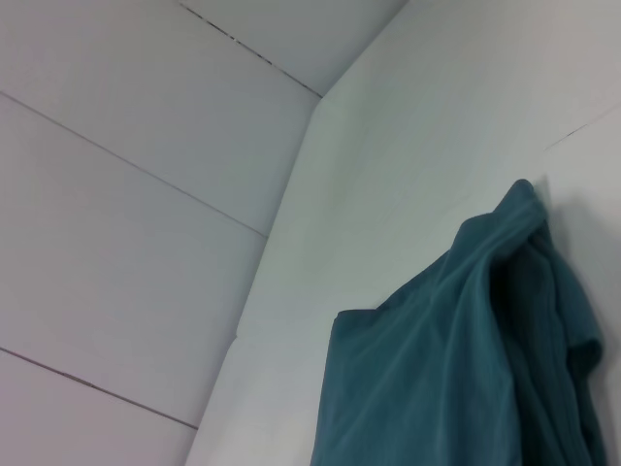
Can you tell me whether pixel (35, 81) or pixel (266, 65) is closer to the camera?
Pixel (35, 81)
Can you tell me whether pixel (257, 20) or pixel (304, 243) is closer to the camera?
Pixel (304, 243)
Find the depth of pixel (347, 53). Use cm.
118.4 cm
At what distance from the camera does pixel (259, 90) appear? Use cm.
123.4 cm
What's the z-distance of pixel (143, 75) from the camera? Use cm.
110.8 cm
